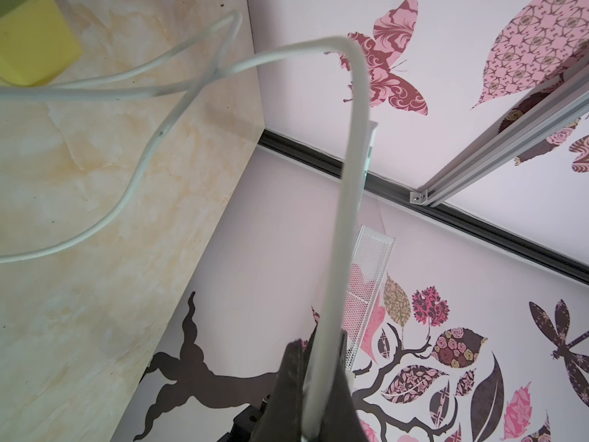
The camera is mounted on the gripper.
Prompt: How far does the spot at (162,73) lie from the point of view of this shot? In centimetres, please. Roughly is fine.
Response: 24

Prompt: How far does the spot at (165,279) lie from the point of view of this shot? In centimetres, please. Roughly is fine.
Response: 41

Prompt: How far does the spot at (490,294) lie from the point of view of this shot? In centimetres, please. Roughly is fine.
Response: 59

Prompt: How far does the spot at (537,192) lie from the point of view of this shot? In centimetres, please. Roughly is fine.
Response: 45

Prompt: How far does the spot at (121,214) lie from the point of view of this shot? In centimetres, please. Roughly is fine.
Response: 26

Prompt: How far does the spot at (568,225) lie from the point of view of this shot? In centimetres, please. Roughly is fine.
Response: 49

